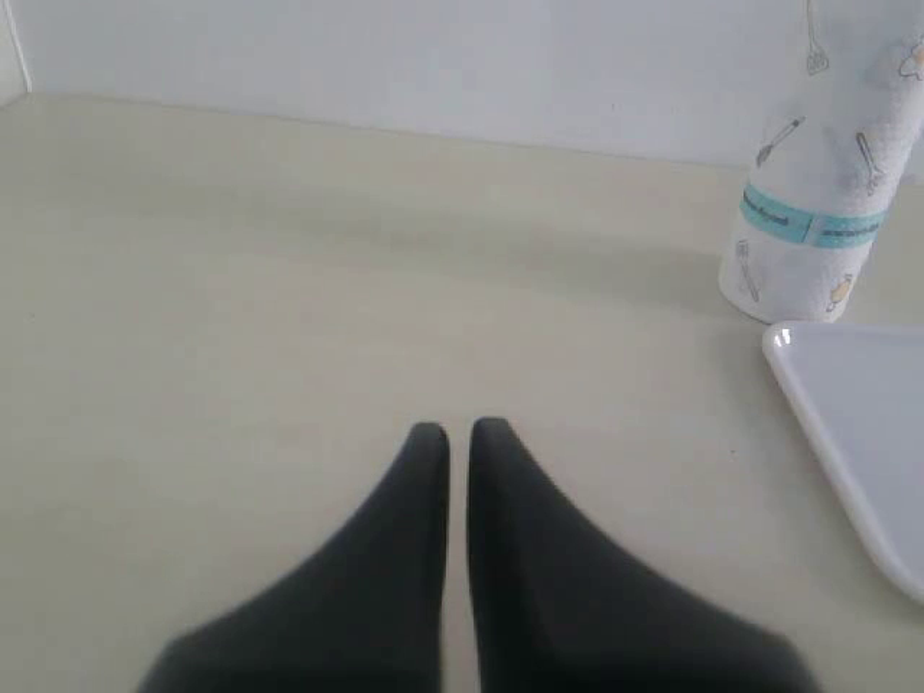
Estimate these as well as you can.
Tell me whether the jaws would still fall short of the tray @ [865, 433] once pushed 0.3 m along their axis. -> No
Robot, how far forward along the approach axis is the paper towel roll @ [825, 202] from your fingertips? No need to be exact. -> About 30 cm
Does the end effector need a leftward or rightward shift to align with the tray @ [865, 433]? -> Right
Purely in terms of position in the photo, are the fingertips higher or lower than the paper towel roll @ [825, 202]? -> Lower
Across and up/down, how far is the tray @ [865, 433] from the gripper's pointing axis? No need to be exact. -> Right: 20 cm and down: 11 cm
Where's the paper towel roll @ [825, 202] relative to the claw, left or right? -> Right
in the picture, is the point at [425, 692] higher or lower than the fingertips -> Lower
